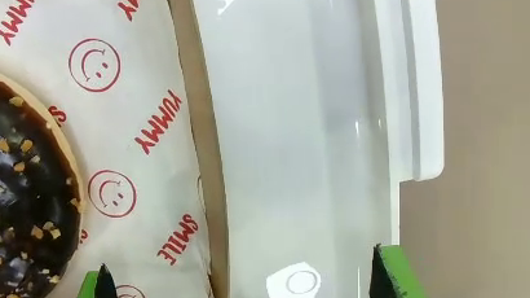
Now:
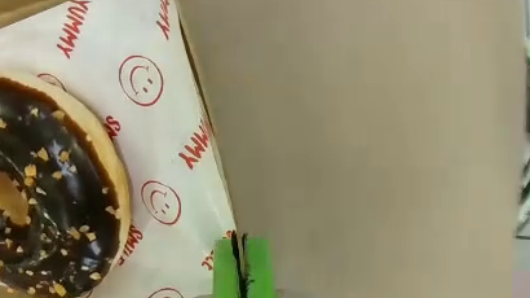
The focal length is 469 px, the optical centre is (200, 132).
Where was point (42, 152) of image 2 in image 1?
moved
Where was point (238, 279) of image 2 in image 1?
on the gripper
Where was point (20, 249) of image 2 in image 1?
moved
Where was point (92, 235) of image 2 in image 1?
moved
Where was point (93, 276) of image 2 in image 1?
moved
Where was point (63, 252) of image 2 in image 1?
moved
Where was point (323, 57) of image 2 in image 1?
out of view
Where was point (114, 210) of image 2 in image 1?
moved
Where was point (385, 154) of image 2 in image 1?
out of view
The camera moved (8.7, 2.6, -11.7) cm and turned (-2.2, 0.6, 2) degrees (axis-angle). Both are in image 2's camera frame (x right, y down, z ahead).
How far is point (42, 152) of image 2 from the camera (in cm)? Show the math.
Same point in image 1: it moved, so can't triangulate
Estimated depth ≈ 14.7 cm
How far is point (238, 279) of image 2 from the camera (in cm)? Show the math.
Same point in image 1: it moves with the camera, so can't triangulate
Estimated depth ≈ 13.3 cm
